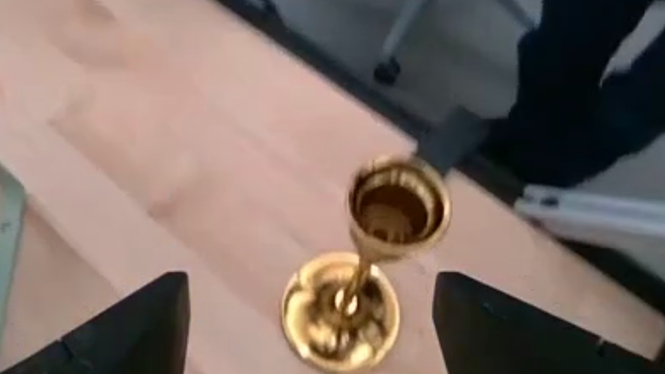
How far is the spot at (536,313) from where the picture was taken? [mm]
86 mm

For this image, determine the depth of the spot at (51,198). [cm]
33.3 cm

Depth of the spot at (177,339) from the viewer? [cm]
9.4 cm

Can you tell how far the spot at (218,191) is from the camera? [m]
0.348 m

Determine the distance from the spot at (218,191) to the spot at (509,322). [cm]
28.3 cm

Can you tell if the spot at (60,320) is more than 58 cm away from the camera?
nope

